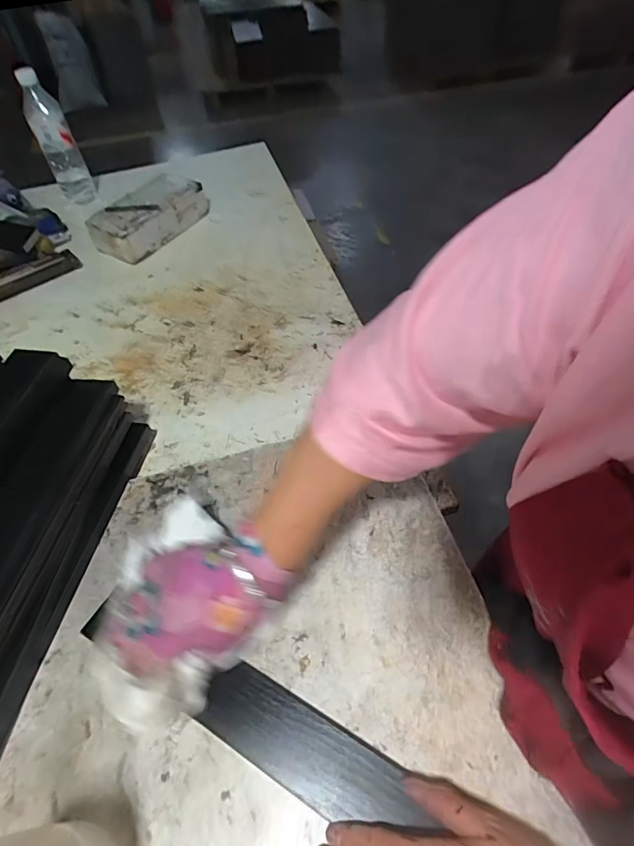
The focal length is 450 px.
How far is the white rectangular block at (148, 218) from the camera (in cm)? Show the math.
Edges: (97, 250), (202, 188)
Actual size ≈ 23.0 cm
Apparent size = √((202 - 97)² + (250 - 188)²) = 122 px
Distance from the camera = focal length × actual size / apparent size = 450 × 23.0 / 122 = 84.8 cm
